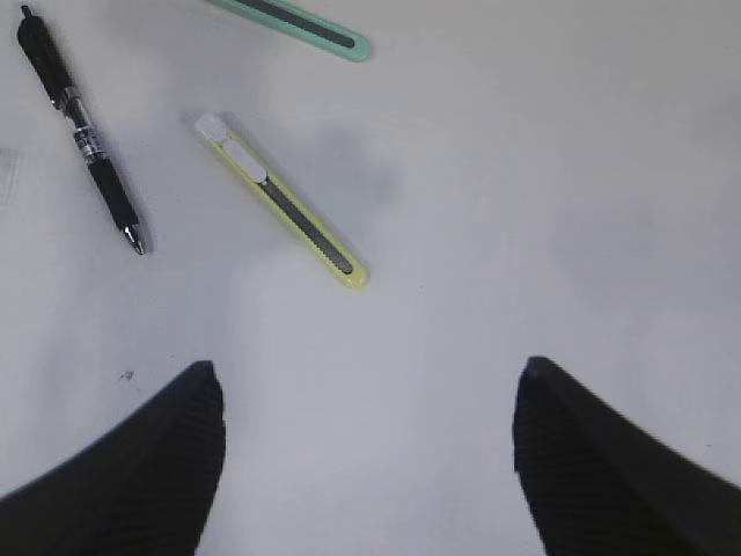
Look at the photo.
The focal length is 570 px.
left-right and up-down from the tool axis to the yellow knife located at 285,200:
Left: 1.7 in, down: 1.2 in
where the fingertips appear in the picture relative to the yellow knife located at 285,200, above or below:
Below
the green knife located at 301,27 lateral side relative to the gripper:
Left
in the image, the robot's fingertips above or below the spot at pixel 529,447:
Above
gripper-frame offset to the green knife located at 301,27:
Left: 1.3 in, up: 2.3 in, forward: 10.0 in
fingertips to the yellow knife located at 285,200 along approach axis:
8.0 in
